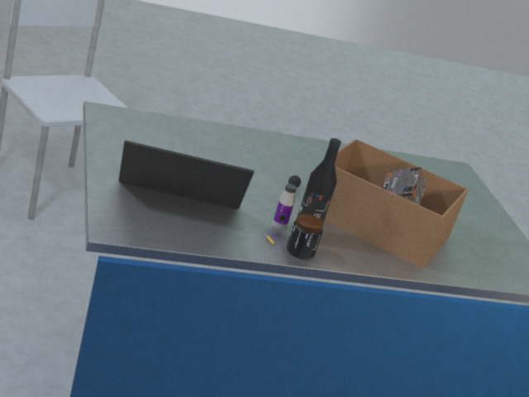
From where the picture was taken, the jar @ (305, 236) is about 2.42 metres away.
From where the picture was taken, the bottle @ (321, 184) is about 2.47 metres away.
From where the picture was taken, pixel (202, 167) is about 2.44 metres away.
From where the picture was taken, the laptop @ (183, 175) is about 2.49 metres away.
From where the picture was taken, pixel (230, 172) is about 2.44 metres away.
